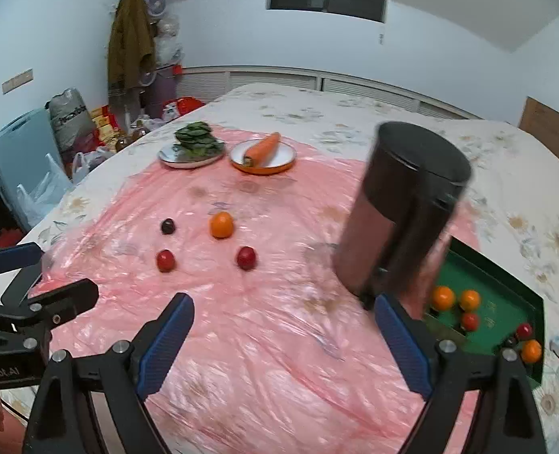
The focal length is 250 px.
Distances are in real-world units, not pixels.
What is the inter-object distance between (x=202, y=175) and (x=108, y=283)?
0.322m

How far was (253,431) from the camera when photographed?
186 millimetres

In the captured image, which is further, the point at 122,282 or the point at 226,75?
the point at 226,75

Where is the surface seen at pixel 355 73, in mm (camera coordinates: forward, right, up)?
(1598, 586, 1201)

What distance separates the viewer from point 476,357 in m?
0.056

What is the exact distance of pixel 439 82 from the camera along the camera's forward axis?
4.566 ft

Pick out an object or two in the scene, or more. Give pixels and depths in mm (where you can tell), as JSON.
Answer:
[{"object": "green tray", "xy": [495, 278]}, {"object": "tall dark cylindrical bin", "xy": [403, 210], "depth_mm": 234}]

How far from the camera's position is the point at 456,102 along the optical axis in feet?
4.727

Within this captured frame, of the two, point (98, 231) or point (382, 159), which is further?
point (98, 231)

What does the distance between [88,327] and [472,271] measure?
66.4 cm

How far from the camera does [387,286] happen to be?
24.2cm

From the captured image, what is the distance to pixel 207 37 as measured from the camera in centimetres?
160.7

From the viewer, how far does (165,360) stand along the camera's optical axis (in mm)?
76

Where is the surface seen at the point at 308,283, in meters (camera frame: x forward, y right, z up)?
(0.347, 0.042, -0.081)

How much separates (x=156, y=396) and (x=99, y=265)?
0.248 m

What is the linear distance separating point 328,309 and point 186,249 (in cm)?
24.3

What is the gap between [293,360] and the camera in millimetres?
255

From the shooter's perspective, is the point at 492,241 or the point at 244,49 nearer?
the point at 492,241
